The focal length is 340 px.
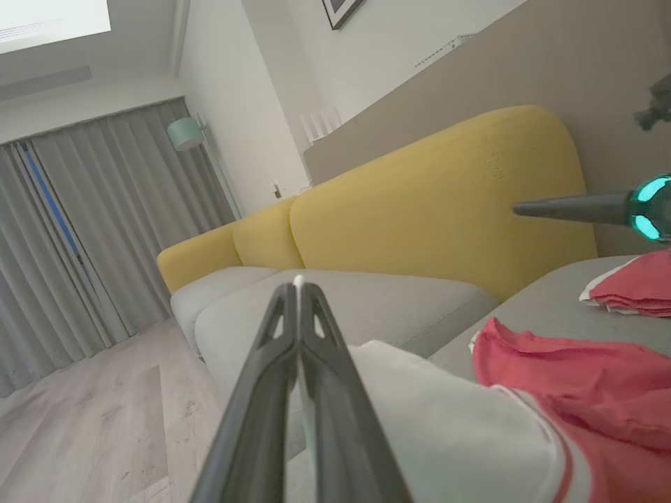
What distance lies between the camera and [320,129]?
6.317 ft

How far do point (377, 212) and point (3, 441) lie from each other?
2.377 meters

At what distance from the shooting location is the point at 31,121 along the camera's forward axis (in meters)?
2.703

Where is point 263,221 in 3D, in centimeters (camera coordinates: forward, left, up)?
(193.9, 41.6, 17.6)

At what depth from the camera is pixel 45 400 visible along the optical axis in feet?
6.749

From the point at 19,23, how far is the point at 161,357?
2.557 m

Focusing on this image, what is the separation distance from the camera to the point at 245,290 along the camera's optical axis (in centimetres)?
142.2

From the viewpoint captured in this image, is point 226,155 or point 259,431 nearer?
point 259,431

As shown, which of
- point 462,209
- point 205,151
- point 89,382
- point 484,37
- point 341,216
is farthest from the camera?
point 205,151

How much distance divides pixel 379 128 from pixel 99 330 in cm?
309.3

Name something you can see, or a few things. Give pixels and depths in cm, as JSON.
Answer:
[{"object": "garment", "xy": [583, 377], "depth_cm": 32.6}, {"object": "grey seat cushion", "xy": [353, 308], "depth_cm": 79.5}, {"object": "wooden floor", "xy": [94, 420], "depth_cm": 151.1}]

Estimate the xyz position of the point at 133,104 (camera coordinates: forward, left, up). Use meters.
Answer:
(3.141, 1.955, 1.441)

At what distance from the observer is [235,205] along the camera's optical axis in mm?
3326

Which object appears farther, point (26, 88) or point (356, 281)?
point (26, 88)

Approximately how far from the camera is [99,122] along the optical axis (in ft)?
9.900

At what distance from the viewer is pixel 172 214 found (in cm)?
330.0

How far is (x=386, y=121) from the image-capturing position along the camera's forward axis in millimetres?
1328

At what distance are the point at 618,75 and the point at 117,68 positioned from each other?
357.3cm
